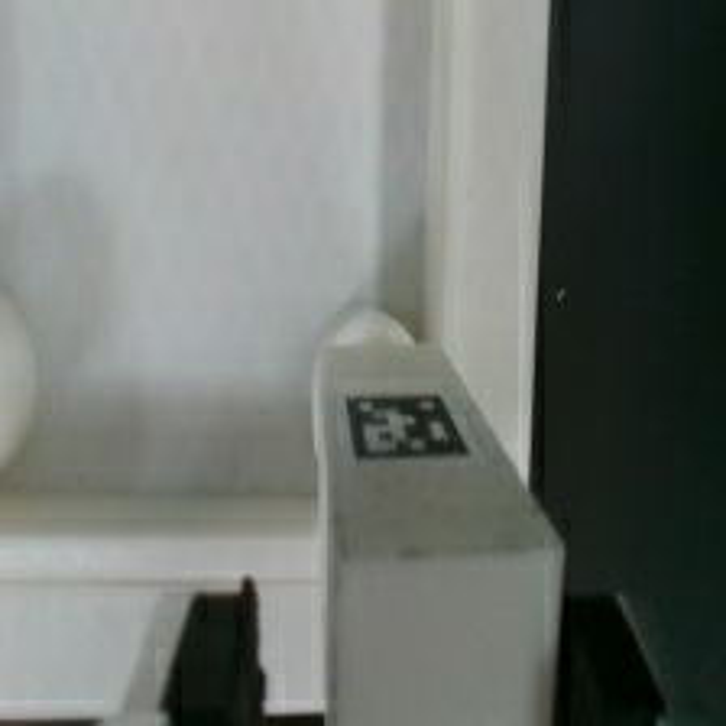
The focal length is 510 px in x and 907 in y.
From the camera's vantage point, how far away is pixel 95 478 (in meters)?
0.15

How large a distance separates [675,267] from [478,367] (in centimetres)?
8.8

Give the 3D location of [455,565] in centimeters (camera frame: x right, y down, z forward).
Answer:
(1.1, 1.5, 6.6)

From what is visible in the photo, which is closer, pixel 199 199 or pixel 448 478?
pixel 448 478

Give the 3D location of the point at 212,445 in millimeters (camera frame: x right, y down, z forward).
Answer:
(-48, 15, 157)

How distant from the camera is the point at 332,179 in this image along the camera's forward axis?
15.8 centimetres

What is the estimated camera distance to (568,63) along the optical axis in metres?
0.17

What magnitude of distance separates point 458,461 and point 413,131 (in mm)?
91

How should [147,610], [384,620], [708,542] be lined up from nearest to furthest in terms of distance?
[384,620], [147,610], [708,542]

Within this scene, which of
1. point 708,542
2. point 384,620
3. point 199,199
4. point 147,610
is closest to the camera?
point 384,620

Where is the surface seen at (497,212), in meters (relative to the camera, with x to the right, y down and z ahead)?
(0.035, -0.022, 0.140)

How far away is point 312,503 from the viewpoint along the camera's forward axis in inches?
6.14

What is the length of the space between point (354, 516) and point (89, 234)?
11.6cm

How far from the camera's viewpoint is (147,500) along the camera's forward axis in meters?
0.15

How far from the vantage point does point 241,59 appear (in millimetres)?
153

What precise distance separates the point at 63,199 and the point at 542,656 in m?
0.14

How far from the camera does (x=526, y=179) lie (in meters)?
0.14

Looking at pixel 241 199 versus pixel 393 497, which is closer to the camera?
pixel 393 497

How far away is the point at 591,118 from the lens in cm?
17.3

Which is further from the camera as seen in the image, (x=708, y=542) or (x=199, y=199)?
(x=708, y=542)

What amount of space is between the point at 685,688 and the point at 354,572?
0.591 ft

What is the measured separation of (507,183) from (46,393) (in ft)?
0.45

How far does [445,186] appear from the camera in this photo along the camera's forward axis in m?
0.14
